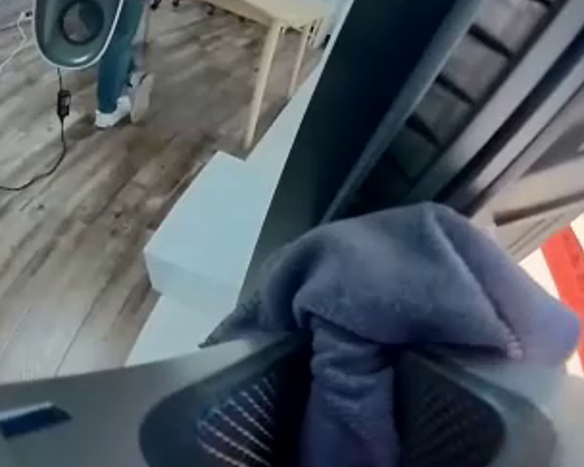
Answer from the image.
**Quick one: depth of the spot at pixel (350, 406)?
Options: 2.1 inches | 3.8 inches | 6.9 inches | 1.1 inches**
3.8 inches

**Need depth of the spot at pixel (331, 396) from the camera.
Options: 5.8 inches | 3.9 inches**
3.9 inches

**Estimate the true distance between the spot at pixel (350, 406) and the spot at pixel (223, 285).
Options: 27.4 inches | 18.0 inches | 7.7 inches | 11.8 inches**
27.4 inches

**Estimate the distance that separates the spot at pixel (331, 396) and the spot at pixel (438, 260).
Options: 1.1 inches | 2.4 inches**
2.4 inches

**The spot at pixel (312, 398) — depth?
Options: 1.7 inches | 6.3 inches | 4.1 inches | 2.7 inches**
4.1 inches

